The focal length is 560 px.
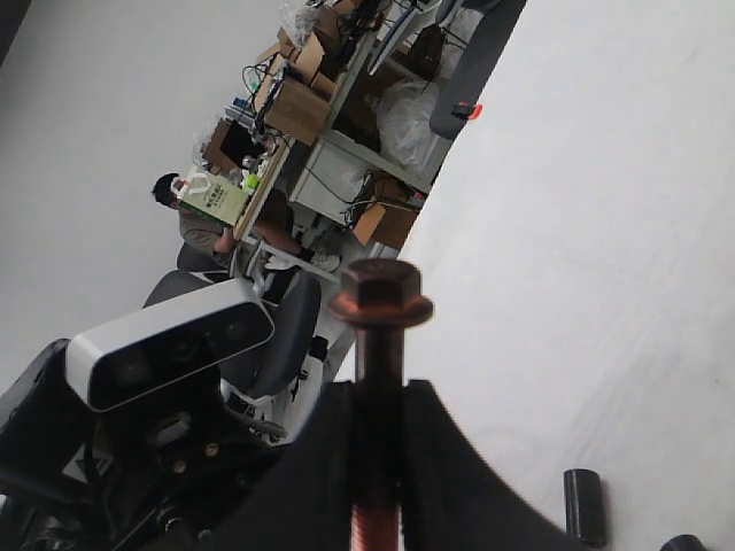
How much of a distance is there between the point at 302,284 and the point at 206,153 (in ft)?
3.296

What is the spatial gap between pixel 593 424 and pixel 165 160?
11.283 feet

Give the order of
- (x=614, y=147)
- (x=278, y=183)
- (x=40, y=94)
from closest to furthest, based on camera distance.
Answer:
1. (x=614, y=147)
2. (x=278, y=183)
3. (x=40, y=94)

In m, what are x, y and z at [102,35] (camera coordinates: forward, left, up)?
(3.294, 1.586, 1.249)

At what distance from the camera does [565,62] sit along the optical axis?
1.733 ft

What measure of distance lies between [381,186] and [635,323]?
2.073 meters

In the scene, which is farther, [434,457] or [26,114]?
[26,114]

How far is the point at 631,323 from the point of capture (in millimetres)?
320

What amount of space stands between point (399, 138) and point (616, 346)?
2.074 meters

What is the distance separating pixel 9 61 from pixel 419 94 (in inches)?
99.29

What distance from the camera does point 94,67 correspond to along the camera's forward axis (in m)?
3.309

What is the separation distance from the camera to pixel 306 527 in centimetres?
6.8

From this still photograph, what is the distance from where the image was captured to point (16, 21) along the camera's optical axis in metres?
3.215

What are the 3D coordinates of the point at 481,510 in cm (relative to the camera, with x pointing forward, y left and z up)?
(7.2, -1.4, -3.3)

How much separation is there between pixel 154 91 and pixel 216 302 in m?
3.518

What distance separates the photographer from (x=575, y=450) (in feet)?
1.033

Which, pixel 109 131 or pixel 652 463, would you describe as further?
pixel 109 131

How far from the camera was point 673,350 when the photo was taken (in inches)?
11.36

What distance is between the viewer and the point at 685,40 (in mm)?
393

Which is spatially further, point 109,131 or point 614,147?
point 109,131

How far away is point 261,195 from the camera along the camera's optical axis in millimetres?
2475

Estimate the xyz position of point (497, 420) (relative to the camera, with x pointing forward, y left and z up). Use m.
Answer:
(0.384, -0.084, -0.117)

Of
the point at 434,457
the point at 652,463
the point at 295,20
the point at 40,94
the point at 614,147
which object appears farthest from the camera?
the point at 40,94
